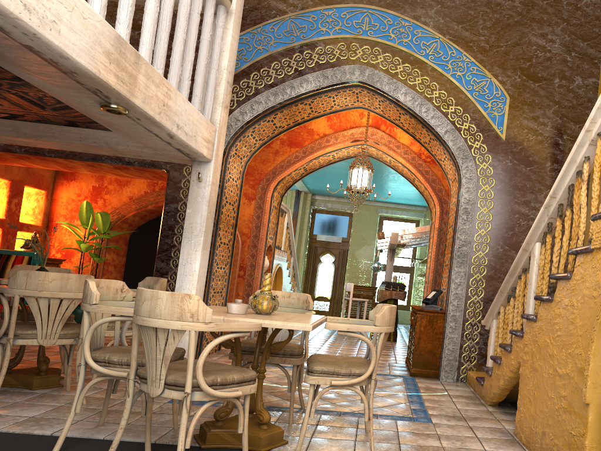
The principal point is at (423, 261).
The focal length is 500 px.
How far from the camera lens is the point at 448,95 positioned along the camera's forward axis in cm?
779

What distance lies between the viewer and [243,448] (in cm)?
334

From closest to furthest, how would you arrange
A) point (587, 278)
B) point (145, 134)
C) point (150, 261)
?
point (587, 278)
point (145, 134)
point (150, 261)

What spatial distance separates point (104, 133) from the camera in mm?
4912

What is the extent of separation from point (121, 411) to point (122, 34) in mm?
3102

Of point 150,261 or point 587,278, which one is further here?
point 150,261

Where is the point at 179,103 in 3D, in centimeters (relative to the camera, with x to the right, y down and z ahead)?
(-215, -139, 441)

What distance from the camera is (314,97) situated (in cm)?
781

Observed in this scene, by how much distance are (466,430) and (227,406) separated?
227 centimetres

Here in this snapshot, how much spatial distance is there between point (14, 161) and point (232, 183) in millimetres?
3383

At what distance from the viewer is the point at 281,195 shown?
11558 millimetres

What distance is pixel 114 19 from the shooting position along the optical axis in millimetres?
7426

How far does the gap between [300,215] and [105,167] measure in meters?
10.2

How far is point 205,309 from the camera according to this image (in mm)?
2967

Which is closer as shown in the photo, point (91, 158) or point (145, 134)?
point (145, 134)

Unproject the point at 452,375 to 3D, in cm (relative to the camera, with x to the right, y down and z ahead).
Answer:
(50, 171, 749)

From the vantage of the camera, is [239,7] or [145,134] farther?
[239,7]

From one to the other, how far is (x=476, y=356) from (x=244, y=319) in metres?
4.71

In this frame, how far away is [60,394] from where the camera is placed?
4.79 m

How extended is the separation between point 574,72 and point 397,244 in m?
5.51

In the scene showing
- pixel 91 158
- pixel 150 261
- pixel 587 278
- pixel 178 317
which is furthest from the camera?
pixel 150 261

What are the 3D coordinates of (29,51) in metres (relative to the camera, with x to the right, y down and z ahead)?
(-2.26, -1.20, 2.86)

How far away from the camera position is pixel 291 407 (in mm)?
4586
